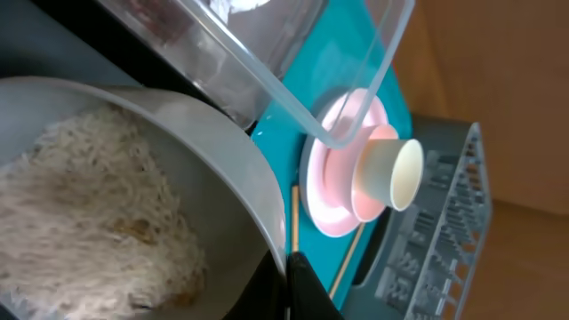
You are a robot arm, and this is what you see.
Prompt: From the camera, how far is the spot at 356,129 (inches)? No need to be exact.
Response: 8 in

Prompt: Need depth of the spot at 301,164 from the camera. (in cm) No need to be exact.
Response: 31 cm

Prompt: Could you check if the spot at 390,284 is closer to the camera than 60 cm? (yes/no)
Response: yes

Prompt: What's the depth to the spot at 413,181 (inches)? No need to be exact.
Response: 13 in

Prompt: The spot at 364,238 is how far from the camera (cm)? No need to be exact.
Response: 45 cm

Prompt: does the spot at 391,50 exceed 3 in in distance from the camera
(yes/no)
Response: yes

